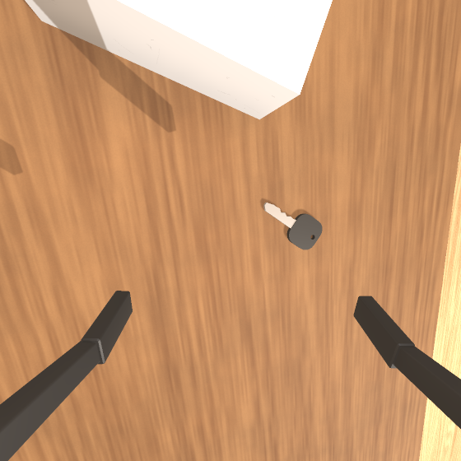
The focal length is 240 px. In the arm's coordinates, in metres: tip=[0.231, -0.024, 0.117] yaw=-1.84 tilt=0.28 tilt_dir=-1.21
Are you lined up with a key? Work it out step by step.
Key: at (298, 227)
Spot straight below the gripper: (216, 256)
Gap right in the image ~ 0.064 m
Gap up in the image ~ 0.022 m
Image right, in the arm's axes = (cos(yaw), sin(yaw)) = (cos(-1.84), sin(-1.84)) = (-0.266, -0.964)
Image up, in the arm's axes = (-sin(yaw), cos(yaw)) = (0.964, -0.266)
Move = gap right * image right + gap up * image up = 0.064 * (-0.266, -0.964) + 0.022 * (0.964, -0.266) = (0.004, -0.068) m
Target = tip + move = (0.231, -0.024) + (0.004, -0.068) = (0.235, -0.092) m
Distance to move = sqrt(0.004**2 + (-0.068)**2) = 0.068 m
Lined up (within 0.02 m)? 0.068 >= 0.02, so no
